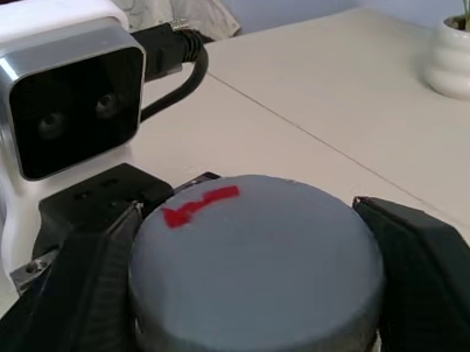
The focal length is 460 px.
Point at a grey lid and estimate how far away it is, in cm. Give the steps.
Pixel: (257, 294)
Opposite edges: (131, 283), (383, 283)
Size in the image = 383 − 131 = 252 px
True size ≈ 4.3 cm
Depth = focal length × true size ÷ size in the image = 460 × 4.3 ÷ 252 = 7.8 cm
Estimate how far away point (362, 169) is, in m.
0.43
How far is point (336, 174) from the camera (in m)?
0.43
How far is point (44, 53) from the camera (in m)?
0.12
